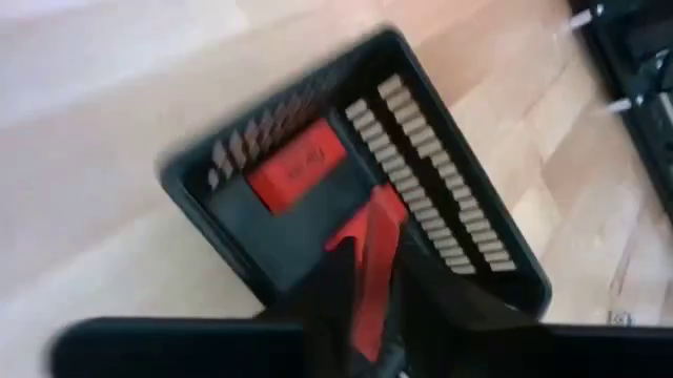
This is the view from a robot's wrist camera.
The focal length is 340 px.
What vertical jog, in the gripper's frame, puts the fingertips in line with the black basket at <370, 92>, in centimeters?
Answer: 4.5 up
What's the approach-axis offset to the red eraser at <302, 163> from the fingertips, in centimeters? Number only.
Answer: 6.0
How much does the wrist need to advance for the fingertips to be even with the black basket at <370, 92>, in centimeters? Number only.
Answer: 7.6
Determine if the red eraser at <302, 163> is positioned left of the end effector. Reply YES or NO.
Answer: YES
